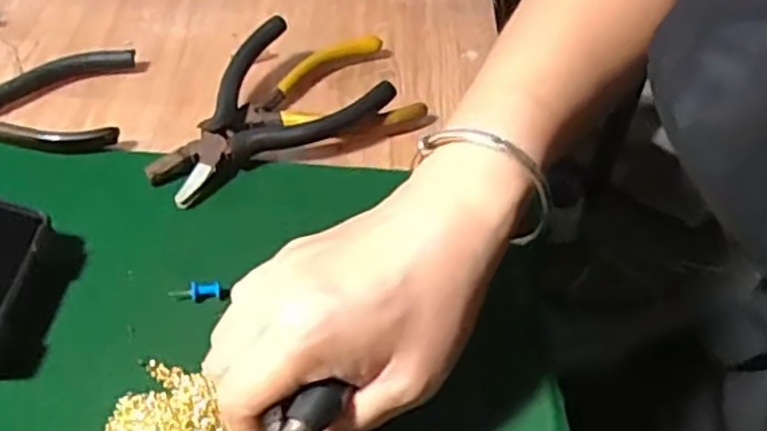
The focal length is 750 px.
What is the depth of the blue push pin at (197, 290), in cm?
32.9
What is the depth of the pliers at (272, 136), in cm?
41.0
